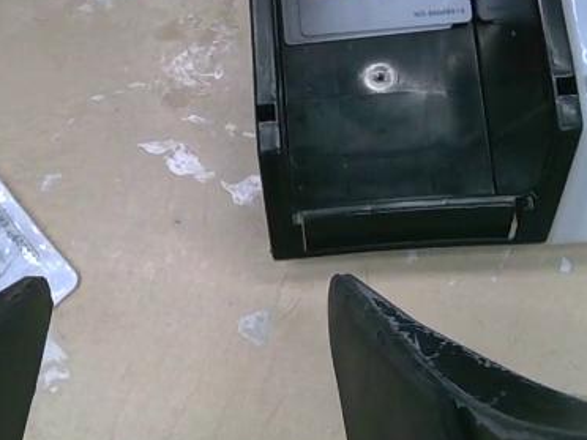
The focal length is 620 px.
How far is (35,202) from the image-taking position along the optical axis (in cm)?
31.7

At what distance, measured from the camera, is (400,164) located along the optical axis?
31.3 centimetres

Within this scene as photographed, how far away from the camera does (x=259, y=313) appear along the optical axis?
31.1cm

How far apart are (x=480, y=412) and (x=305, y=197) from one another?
242mm

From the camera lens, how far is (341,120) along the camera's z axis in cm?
31.4

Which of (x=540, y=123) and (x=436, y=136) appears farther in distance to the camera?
(x=436, y=136)

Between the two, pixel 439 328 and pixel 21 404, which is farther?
pixel 439 328

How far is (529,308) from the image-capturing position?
30.9cm

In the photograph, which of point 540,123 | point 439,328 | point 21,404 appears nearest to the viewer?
point 21,404

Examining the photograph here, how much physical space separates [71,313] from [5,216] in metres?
0.063

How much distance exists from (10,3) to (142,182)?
0.132m

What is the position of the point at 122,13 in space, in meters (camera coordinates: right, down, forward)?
(-0.095, -0.114, 0.325)

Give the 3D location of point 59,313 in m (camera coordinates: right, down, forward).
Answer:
(-0.123, 0.049, 0.312)

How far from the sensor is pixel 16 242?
31.1 centimetres

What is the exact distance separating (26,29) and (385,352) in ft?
1.005

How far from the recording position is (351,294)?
0.431 ft

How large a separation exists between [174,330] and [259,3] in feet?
0.544

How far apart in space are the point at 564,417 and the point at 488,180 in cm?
25.2

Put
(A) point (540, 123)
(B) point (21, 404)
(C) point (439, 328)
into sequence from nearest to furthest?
(B) point (21, 404), (A) point (540, 123), (C) point (439, 328)

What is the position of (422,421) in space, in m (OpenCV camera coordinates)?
(0.017, 0.027, 0.087)

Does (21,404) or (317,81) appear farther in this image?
(317,81)

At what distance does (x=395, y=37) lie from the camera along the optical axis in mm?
316

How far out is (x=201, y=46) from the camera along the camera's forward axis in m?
0.323
